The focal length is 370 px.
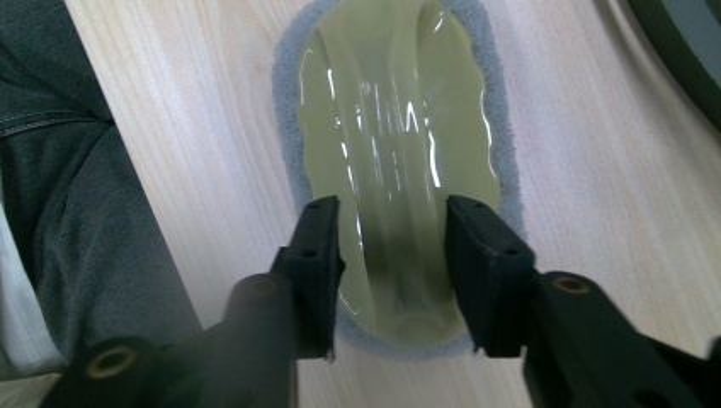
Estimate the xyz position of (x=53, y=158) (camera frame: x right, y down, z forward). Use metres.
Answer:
(-0.209, -0.030, 0.250)

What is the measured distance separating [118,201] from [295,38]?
17.3 centimetres

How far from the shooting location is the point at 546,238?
5.68 inches

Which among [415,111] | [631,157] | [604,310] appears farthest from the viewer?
[631,157]

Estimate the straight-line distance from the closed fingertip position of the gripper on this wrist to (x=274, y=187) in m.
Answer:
0.065

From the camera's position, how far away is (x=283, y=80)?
5.96 inches

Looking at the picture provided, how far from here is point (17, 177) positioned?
23.7 centimetres

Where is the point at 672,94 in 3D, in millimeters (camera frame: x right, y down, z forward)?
(112, -39, 131)

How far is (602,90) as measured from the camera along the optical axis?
135 millimetres

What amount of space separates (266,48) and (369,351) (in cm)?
13.6

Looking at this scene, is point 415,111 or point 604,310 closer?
point 604,310

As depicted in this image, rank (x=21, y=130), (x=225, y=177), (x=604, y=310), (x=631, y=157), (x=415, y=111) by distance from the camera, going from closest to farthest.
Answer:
(x=604, y=310) → (x=415, y=111) → (x=631, y=157) → (x=225, y=177) → (x=21, y=130)

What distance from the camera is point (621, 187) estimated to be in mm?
138

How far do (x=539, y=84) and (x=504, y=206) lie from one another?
4.8 cm

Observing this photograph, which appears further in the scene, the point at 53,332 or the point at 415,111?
the point at 53,332

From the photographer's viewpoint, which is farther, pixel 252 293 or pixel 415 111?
pixel 415 111

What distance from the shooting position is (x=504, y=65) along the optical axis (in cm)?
13.9

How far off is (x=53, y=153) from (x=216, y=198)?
174 mm

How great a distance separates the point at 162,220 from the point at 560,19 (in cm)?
18.1

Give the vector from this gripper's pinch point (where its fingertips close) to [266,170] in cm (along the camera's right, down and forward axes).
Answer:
(-4.9, -2.0, 4.5)

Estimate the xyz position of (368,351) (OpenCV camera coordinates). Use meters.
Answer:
(0.004, 0.065, 0.162)

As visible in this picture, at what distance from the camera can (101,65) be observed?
0.527ft

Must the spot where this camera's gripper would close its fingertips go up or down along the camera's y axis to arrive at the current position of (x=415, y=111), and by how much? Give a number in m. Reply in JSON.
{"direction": "up", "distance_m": 0.030}

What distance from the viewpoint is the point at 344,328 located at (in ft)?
0.534

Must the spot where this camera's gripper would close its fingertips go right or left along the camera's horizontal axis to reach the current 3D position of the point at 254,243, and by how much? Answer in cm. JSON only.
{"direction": "left", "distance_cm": 5.5}

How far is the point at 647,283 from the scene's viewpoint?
0.462 feet

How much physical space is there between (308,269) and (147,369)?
3.0 centimetres
